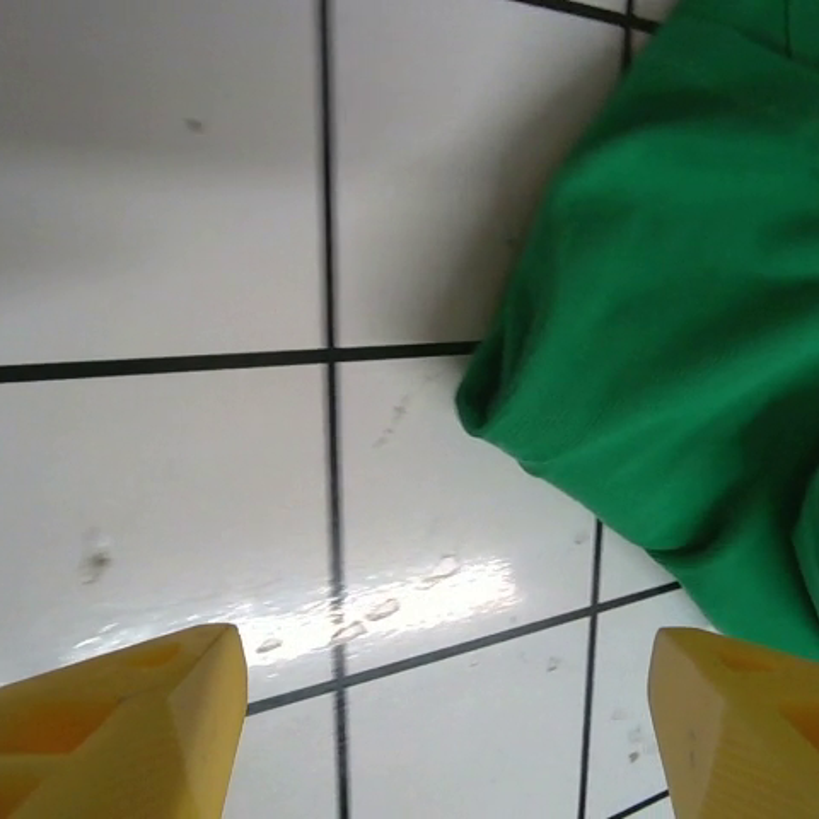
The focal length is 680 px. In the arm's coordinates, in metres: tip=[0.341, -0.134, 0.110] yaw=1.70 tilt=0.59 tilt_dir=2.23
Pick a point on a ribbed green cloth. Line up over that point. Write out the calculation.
Ribbed green cloth: pixel (697, 362)
Going straight down, the gripper lands at: (255, 483)
Gap right in the picture ≈ 0.134 m
Gap up in the picture ≈ 0.028 m
Picture right, in the arm's axes = (cos(yaw), sin(yaw)) = (cos(1.70), sin(1.70)) = (-0.129, 0.992)
Picture up, in the arm's axes = (-sin(yaw), cos(yaw)) = (-0.992, -0.129)
Move = gap right · picture right + gap up · picture up = 0.134 · (-0.129, 0.992) + 0.028 · (-0.992, -0.129) = (-0.045, 0.129) m
Goal = tip + move = (0.341, -0.134) + (-0.045, 0.129) = (0.296, -0.005) m
Distance to move = √((-0.045)² + 0.129²) = 0.137 m
Lined up to begin with (within 0.02 m)? 0.137 ≥ 0.02, so no
